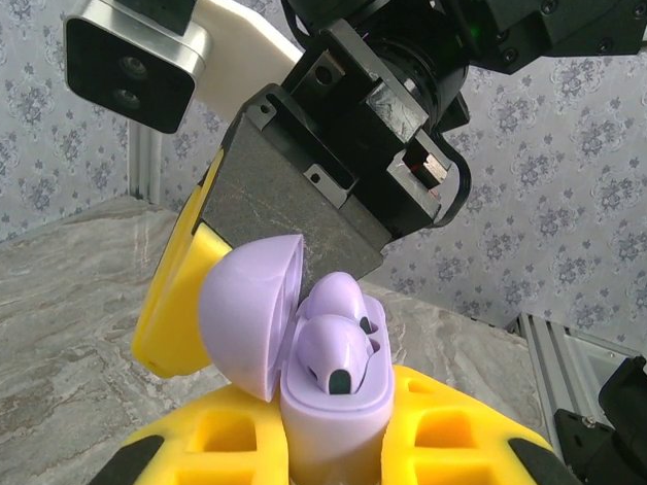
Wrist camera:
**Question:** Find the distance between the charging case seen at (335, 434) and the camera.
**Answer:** 6.4 cm

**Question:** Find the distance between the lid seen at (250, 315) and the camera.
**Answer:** 6.5 cm

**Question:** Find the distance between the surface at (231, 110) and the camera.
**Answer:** 16.3 cm

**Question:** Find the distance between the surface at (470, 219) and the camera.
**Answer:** 64.0 cm

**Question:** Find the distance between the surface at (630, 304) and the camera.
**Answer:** 61.3 cm

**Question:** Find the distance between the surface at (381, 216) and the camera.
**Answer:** 13.6 cm

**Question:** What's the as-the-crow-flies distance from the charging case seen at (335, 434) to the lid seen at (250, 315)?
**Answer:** 2.3 cm

